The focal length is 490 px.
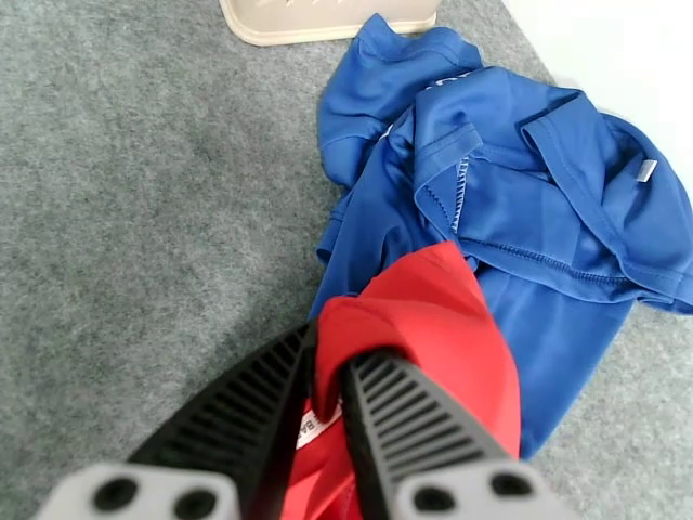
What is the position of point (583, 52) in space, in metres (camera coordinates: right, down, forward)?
(0.161, -0.133, 0.325)

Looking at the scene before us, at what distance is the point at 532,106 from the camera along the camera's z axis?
0.993ft

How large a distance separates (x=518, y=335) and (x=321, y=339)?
6.80 inches

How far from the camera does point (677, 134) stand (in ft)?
1.011

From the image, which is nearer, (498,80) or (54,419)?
(54,419)

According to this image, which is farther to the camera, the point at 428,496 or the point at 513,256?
the point at 513,256

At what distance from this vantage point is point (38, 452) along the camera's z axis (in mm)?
187

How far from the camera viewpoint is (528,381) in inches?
10.28

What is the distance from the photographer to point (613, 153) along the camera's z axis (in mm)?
315

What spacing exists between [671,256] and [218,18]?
0.293m

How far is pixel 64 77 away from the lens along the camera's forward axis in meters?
0.230

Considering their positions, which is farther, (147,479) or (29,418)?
(29,418)

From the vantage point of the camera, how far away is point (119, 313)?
0.210m

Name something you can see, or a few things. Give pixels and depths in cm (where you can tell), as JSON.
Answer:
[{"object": "crumpled blue shirt", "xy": [509, 195], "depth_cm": 28.8}, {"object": "red shirt", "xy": [422, 324]}]

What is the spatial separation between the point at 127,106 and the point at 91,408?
0.138 metres

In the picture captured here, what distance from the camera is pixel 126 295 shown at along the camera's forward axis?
21.3 centimetres

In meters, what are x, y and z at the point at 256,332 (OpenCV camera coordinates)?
(-0.038, 0.036, 0.228)

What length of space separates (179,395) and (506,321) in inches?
6.66
